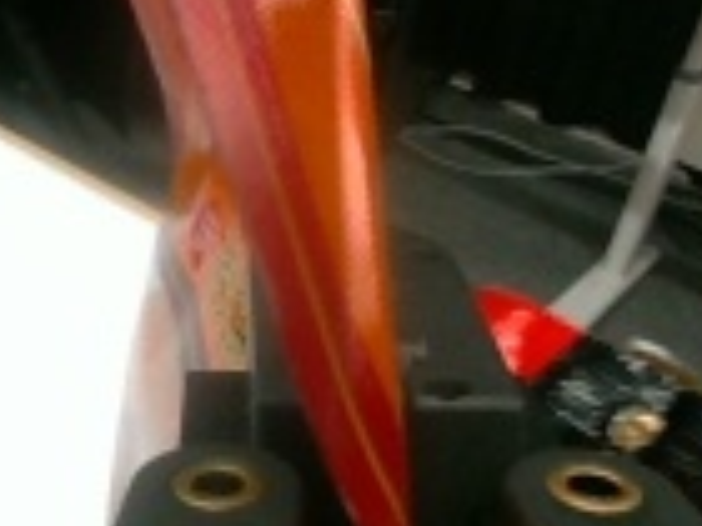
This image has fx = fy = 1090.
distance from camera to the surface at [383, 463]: 7.5 cm.
